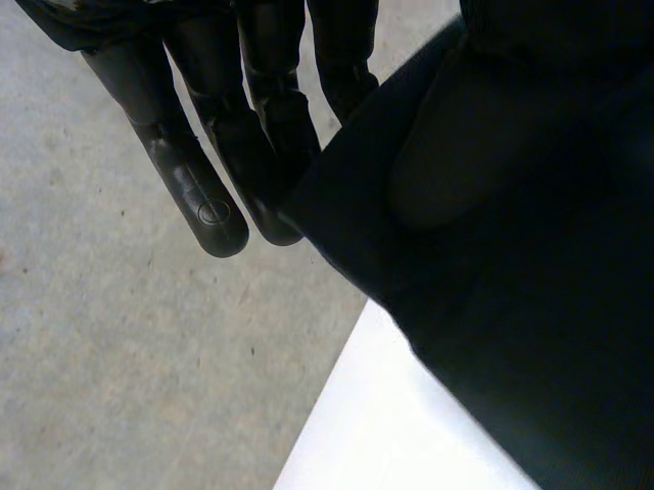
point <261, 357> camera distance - 49 cm
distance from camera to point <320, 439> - 42 cm
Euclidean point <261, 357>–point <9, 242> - 32 cm
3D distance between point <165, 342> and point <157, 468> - 14 cm
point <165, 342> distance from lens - 48 cm
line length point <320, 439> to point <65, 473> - 29 cm
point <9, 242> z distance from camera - 45 cm
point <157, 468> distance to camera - 46 cm
